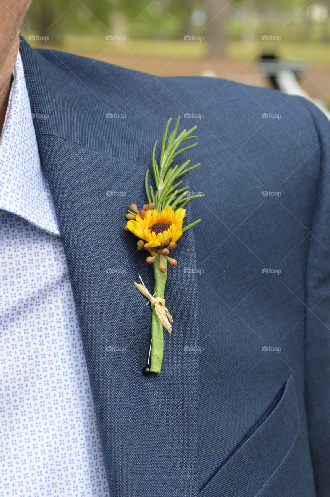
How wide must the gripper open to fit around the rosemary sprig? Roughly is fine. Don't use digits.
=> three centimetres
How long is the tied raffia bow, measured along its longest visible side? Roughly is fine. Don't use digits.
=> four centimetres
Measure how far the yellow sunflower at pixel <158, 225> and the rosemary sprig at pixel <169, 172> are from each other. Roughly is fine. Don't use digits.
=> four centimetres
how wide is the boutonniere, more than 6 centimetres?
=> nope
